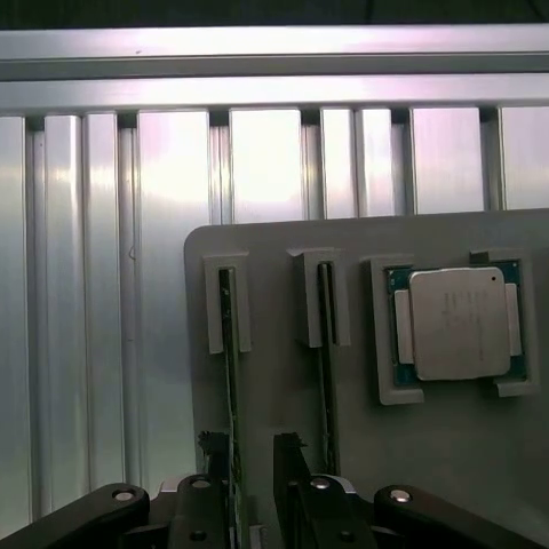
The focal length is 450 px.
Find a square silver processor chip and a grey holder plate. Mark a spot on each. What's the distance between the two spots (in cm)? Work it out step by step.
Square silver processor chip: pixel (458, 303), depth ≈ 17.3 cm
Grey holder plate: pixel (499, 456), depth ≈ 18.5 cm
Gap across the image ≈ 6.9 cm
Depth gap = 18.5 - 17.3 = 1.2 cm
Straight-line distance = √(gap across the image² + depth gap²) = √(6.9² + 1.2²) = 7.0 cm
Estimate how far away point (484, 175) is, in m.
0.201
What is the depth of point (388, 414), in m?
0.183
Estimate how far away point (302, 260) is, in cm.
17.1
